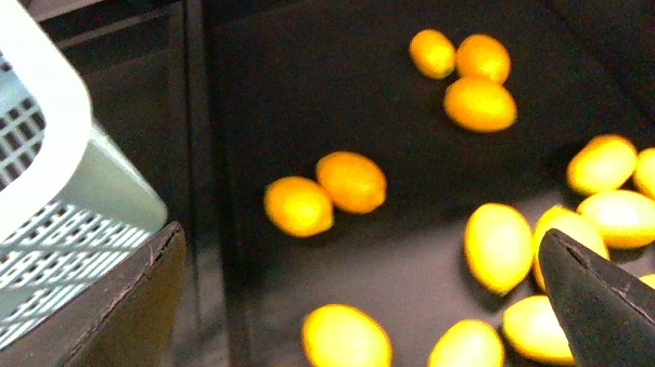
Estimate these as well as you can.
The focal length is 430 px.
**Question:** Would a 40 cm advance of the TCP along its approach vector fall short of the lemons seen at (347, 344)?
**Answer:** nope

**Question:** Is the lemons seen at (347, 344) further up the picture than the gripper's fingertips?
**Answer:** nope

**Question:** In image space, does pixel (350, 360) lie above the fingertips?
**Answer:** nope

